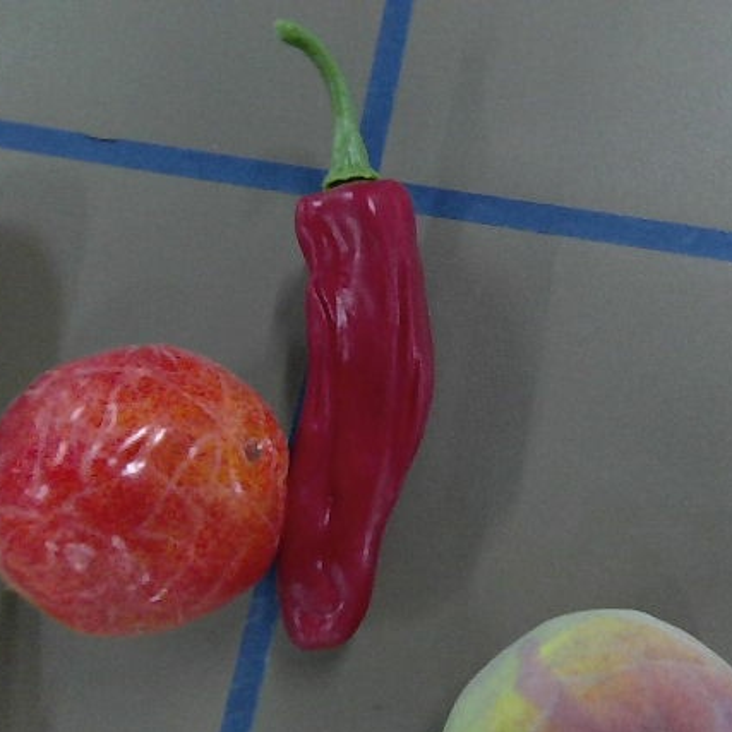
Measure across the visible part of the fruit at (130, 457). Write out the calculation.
Actual span ≈ 7.1 cm
Endpoints: (130, 347), (130, 633)
Span in the image = 633 - 347 = 286 px
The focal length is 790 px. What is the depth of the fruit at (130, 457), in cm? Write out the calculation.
Distance = focal length · actual span / span in the image = 790 · 7.1 / 286 = 19.6 cm
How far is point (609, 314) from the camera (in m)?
0.25
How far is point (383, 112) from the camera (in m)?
0.27
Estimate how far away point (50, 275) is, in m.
0.27
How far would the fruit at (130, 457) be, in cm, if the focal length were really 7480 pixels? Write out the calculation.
Distance = focal length · actual span / span in the image = 7480 · 7.1 / 286 = 185.7 cm
